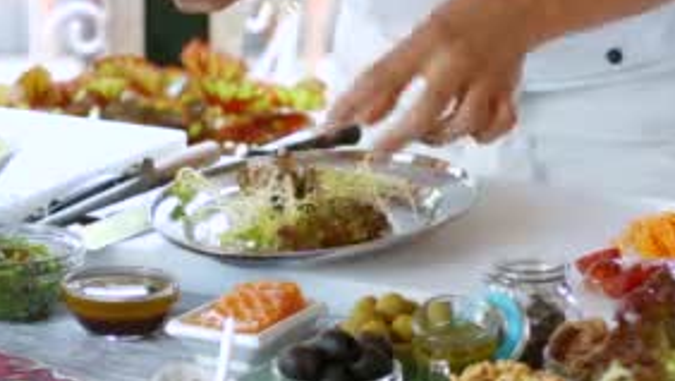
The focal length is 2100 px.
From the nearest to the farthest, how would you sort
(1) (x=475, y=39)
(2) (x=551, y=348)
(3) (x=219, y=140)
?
(2) (x=551, y=348) < (1) (x=475, y=39) < (3) (x=219, y=140)

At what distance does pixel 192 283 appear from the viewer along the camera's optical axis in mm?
2250

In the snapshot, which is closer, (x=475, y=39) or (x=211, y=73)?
(x=475, y=39)

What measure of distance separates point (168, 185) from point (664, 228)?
0.58 meters

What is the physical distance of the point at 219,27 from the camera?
15.1 ft

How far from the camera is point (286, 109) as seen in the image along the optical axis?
393 centimetres

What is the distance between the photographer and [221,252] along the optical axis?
2.21 m

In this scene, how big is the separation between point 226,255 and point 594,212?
503mm

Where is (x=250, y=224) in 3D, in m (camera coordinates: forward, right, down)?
(2.27, -0.09, 0.04)

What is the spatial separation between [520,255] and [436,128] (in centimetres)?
18

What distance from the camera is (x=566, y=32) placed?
231 cm

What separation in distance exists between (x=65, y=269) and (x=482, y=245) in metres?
0.51

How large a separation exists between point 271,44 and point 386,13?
1.74 m

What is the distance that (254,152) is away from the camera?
261 centimetres

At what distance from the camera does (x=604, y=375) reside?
5.04ft

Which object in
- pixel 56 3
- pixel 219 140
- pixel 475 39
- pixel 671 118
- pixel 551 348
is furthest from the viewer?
pixel 56 3

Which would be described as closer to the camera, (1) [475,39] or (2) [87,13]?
(1) [475,39]

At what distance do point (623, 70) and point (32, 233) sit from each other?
99 cm

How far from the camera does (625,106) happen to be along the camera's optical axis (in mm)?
2849

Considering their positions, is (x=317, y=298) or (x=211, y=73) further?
(x=211, y=73)

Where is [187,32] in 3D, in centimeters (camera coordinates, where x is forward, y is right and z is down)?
(455, -32, -34)

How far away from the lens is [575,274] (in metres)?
2.23

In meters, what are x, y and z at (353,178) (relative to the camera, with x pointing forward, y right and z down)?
(2.39, 0.02, -0.01)
